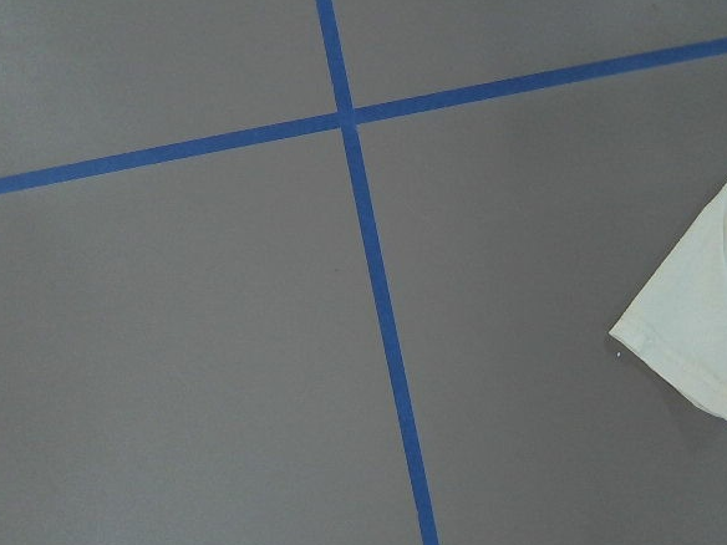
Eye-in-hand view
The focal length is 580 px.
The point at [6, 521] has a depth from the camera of 368 millimeters.
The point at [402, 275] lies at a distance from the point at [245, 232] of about 103 millimeters.
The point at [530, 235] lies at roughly 367 millimeters from the camera.
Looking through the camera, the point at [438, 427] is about 369 millimeters away.
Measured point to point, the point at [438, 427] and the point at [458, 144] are 180 millimeters apart.
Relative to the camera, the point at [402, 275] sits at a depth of 367 millimeters.
